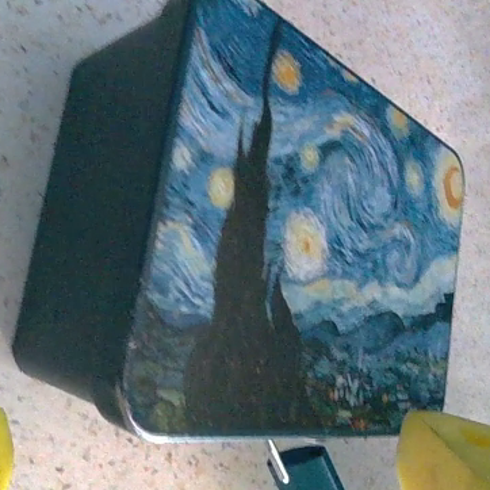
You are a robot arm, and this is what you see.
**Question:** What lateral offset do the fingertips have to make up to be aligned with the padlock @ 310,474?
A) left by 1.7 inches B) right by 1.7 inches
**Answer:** B

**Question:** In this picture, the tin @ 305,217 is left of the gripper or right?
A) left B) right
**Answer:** B

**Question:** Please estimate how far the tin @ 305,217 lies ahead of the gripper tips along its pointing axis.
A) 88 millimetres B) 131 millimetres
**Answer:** A

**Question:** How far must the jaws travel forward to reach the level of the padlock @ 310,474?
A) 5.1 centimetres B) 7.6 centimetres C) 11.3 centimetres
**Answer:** B

